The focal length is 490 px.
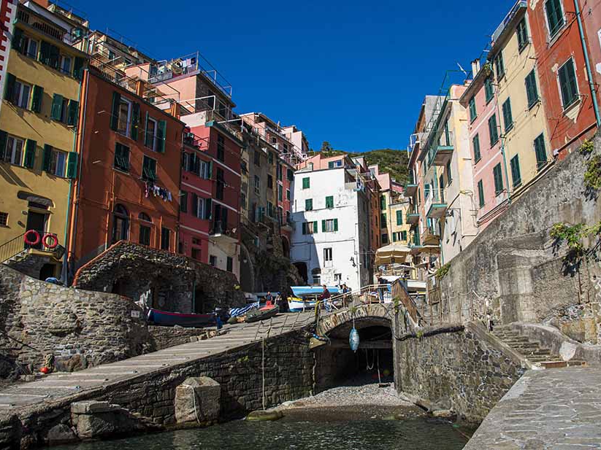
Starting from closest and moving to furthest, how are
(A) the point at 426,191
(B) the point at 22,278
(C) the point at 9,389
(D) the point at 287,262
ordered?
1. (C) the point at 9,389
2. (B) the point at 22,278
3. (A) the point at 426,191
4. (D) the point at 287,262

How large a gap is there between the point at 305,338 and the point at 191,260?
9472 millimetres

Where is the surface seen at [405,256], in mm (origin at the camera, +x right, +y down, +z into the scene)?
(9043, 2700, 42297)

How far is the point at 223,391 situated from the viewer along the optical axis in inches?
835

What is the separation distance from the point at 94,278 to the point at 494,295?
748 inches

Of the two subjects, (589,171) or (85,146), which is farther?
(85,146)

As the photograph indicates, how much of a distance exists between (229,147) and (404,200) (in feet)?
112

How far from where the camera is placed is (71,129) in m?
26.7

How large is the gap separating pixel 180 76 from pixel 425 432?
3778 cm

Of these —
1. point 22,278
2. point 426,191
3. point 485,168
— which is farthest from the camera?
point 426,191

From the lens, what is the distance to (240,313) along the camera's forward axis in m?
32.1

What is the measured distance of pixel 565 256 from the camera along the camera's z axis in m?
14.4

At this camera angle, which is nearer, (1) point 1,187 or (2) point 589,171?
(2) point 589,171

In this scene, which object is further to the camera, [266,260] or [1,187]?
[266,260]

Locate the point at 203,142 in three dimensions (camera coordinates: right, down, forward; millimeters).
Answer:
(-7438, -6326, 38094)

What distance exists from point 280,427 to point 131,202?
54.7 feet

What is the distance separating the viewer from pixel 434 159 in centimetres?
3249

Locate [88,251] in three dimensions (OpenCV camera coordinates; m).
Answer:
(-11.26, 1.44, 26.57)

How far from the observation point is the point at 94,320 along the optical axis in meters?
21.3

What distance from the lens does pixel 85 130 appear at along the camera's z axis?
27286mm

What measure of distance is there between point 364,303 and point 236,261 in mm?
13900

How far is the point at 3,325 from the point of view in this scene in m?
20.0

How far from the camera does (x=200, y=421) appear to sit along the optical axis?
62.0 ft
